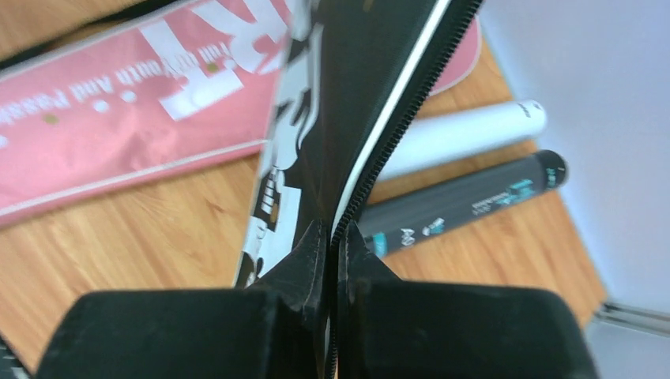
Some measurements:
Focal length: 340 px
### how about the surface at [173, 24], is it farther than 20 centimetres from the camera
yes

### Could you check if the surface at [501, 233] is closer to the camera than 100 centimetres?
yes

### How much is the distance from the surface at [173, 24] to the surface at [230, 120]? Roughly is fine. Tell me briefly.
~12 centimetres

### Looking at this photo, is the surface at [435, 174] or the surface at [230, 120] farther from where the picture was taken? Tell me briefly.
The surface at [435, 174].

